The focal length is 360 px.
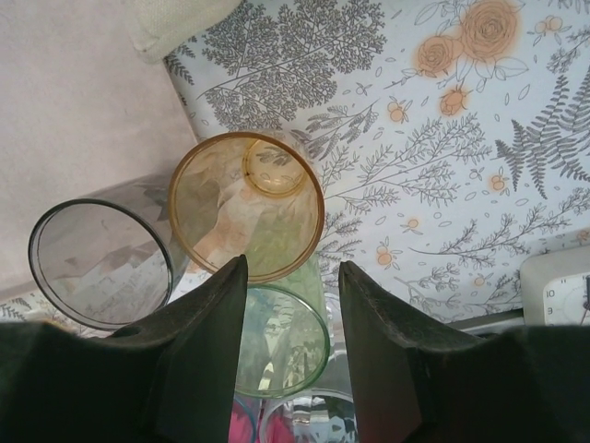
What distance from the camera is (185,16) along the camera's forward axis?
226 millimetres

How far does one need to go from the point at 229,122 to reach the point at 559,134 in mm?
275

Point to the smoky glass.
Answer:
[100, 263]

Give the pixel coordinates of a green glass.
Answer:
[281, 342]

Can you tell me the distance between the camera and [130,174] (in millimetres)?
329

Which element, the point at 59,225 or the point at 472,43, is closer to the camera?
the point at 59,225

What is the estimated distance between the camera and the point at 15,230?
35.6cm

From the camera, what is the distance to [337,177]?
320 millimetres

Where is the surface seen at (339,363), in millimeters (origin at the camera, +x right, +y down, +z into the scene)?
(45, 151, 382)

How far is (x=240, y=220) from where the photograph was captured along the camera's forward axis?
33.8 centimetres

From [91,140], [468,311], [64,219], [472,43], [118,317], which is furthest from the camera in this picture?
[468,311]

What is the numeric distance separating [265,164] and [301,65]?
87mm

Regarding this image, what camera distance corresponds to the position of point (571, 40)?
273 mm

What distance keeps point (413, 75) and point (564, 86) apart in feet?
0.39

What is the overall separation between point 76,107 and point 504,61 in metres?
0.36

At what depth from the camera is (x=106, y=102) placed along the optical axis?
0.31m

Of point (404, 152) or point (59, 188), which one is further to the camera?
point (59, 188)

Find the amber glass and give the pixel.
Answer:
[247, 206]

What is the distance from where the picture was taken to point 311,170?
180 millimetres

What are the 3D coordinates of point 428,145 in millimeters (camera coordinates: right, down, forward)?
(111, -63, 306)
